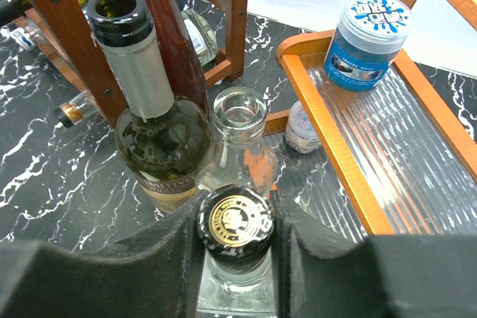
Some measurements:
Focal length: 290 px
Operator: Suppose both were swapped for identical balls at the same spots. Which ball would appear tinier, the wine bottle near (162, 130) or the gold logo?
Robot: the wine bottle
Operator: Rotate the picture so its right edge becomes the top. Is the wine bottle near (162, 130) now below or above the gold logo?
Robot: below
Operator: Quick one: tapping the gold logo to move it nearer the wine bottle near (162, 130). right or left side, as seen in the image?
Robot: right
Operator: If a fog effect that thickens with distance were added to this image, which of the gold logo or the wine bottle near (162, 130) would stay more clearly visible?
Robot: the gold logo
